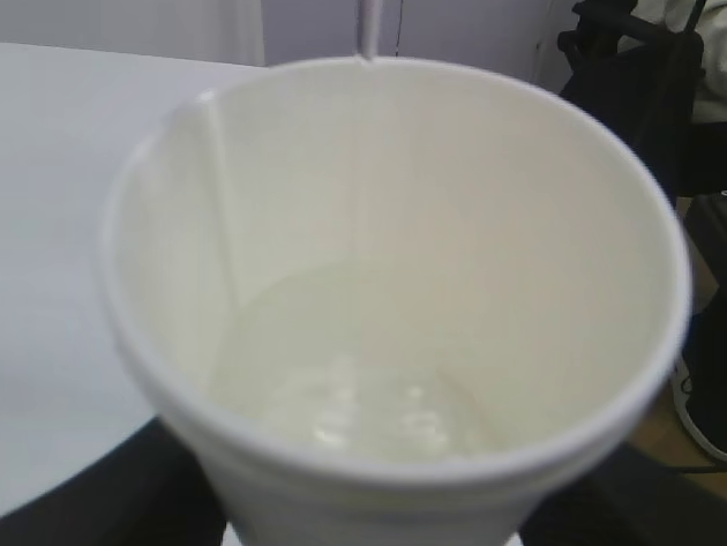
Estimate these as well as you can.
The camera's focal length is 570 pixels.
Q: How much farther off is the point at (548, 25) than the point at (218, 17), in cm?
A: Looks like 43.9 centimetres.
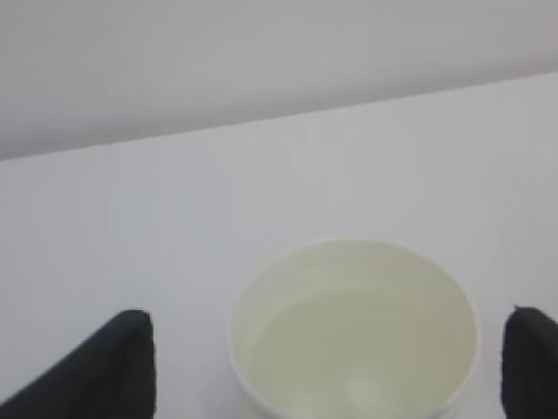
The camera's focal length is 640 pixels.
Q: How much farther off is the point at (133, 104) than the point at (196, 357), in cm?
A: Looks like 16.6 centimetres.
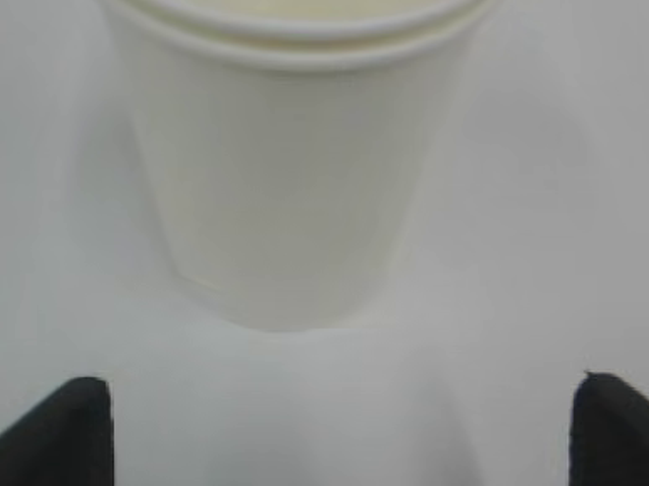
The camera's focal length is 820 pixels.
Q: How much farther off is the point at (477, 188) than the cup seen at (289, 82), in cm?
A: Looks like 9.9 centimetres.
